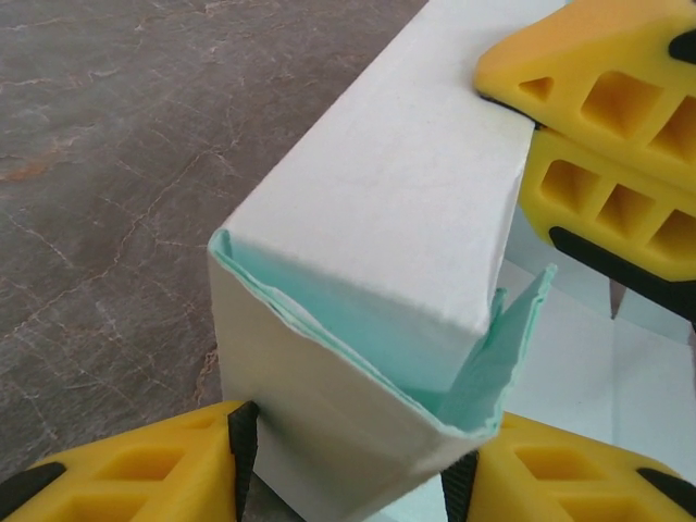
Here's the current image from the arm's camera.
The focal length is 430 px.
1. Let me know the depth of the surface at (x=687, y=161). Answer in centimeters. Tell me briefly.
The surface at (x=687, y=161) appears at a camera distance of 7.5 cm.
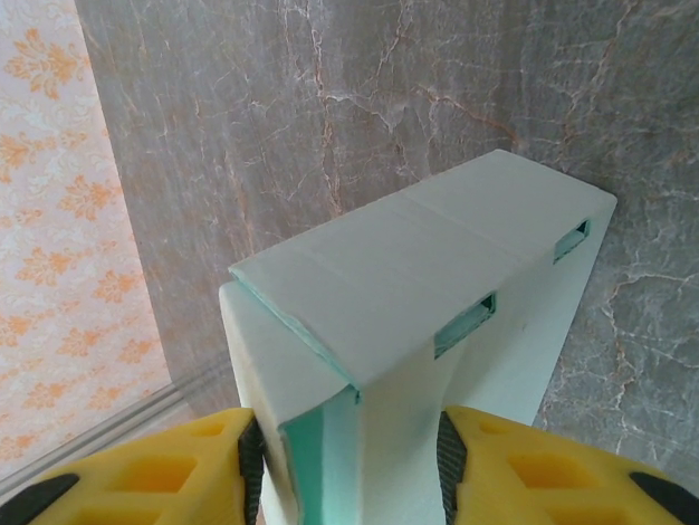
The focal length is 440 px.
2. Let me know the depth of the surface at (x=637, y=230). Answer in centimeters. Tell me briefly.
The surface at (x=637, y=230) appears at a camera distance of 12.2 cm.
